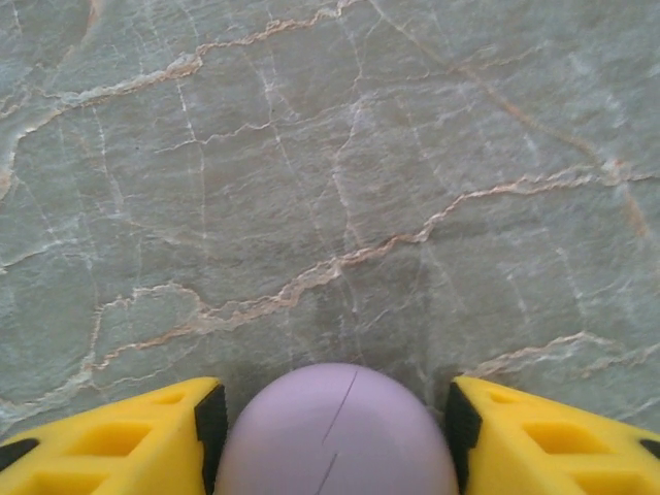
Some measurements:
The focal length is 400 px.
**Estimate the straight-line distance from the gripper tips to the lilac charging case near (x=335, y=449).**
Something like 1.3 cm.

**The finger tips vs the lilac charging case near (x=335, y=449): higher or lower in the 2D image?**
In the 2D image, the finger tips appear higher than the lilac charging case near (x=335, y=449).

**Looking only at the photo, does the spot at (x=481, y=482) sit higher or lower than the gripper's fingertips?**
In the photo, the spot at (x=481, y=482) appears lower than the gripper's fingertips.

